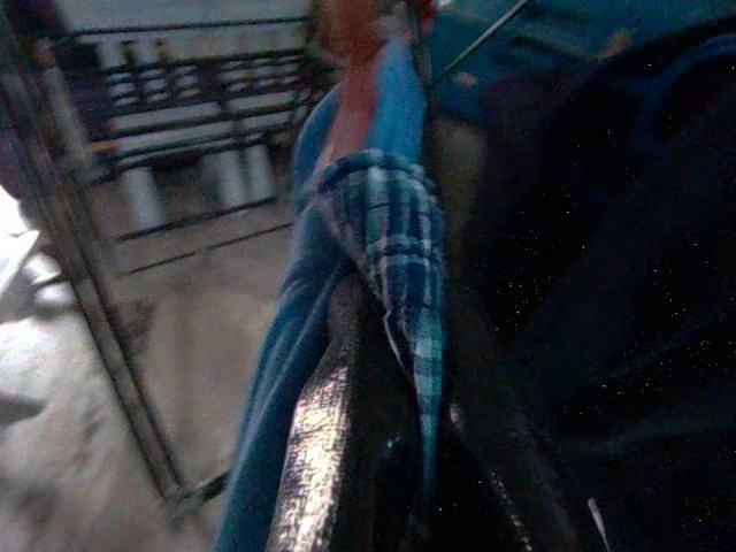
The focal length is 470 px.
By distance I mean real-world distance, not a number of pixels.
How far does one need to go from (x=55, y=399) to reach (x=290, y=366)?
94.4 centimetres

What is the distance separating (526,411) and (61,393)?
99.7cm

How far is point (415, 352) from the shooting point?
61 millimetres

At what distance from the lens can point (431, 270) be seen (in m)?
0.066

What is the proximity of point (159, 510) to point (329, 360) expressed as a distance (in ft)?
2.671

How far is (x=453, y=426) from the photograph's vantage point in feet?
0.185

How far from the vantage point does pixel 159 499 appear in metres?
0.728

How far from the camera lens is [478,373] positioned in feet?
0.201

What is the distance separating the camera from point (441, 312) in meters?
0.065

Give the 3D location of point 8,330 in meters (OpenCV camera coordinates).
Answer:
(-0.720, 0.105, 0.916)

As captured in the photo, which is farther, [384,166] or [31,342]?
[31,342]

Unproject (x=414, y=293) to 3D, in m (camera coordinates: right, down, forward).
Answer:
(0.006, 0.002, 0.064)

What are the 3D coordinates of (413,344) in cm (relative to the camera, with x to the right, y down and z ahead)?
(0.6, 0.9, 6.1)

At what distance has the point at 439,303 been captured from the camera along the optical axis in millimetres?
66

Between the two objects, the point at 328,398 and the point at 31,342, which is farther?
the point at 31,342

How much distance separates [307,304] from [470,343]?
0.151 feet

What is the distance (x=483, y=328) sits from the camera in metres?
0.069

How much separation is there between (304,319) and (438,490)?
0.052 meters

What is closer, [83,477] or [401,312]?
[401,312]

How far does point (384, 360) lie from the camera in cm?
6.3
